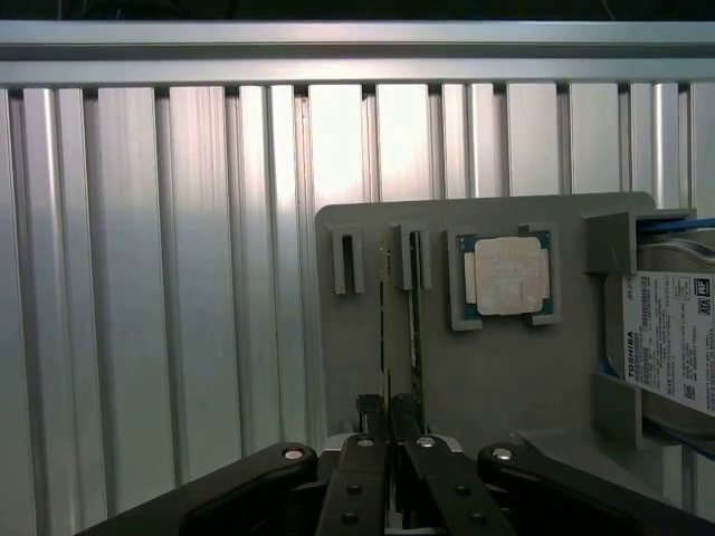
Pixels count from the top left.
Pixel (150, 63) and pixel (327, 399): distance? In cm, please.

around 21.8 centimetres

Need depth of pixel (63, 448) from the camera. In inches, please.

around 9.9 inches

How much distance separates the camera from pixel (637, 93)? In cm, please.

around 27.1 centimetres

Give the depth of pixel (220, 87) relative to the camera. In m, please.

around 0.253 metres

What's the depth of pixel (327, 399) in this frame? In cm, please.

around 25.3 centimetres

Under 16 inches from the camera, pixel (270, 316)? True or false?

true

